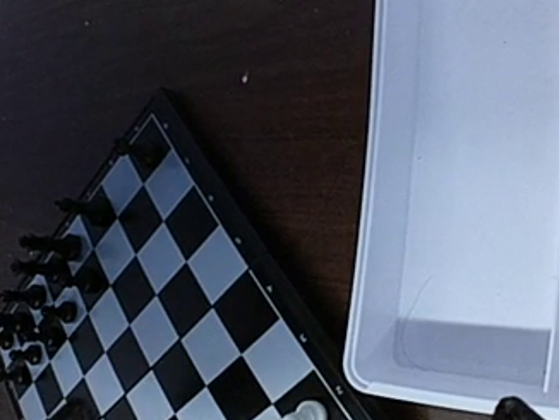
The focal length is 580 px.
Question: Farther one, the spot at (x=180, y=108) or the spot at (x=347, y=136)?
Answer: the spot at (x=180, y=108)

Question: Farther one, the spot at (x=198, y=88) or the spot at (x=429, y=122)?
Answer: the spot at (x=198, y=88)

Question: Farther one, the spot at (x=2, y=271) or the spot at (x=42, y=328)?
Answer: the spot at (x=2, y=271)

